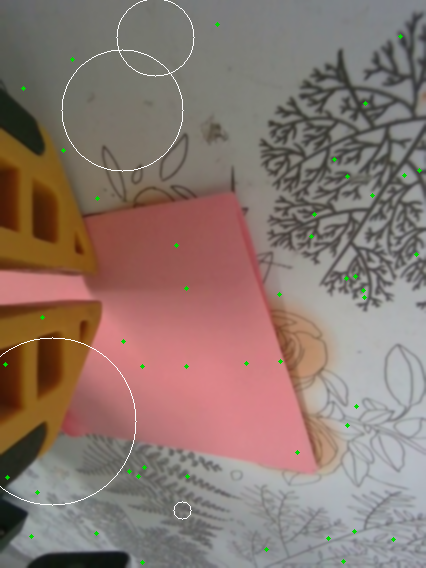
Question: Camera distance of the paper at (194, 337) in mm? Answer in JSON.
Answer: {"value_mm": 93}

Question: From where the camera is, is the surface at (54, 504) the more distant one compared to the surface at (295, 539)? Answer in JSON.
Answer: {"value": true}

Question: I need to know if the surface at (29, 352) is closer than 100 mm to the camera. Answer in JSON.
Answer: {"value": true}

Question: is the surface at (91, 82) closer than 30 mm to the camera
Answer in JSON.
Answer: {"value": false}

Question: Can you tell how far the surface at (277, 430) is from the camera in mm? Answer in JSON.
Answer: {"value_mm": 106}

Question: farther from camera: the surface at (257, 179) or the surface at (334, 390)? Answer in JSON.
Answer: {"value": "surface at (334, 390)"}

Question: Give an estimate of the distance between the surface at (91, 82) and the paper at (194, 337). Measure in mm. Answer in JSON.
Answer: {"value_mm": 62}

